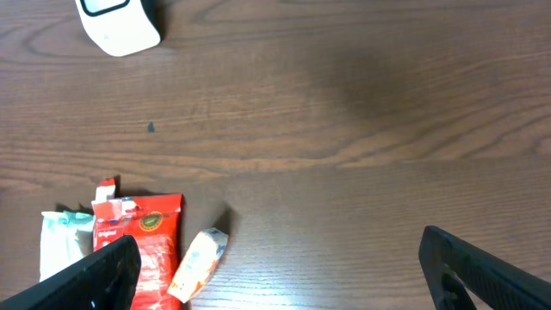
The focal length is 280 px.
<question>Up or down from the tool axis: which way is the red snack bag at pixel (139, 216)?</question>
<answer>down</answer>
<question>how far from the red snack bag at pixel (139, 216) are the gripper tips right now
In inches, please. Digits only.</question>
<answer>12</answer>
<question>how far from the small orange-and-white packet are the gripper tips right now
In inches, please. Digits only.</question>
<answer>9</answer>
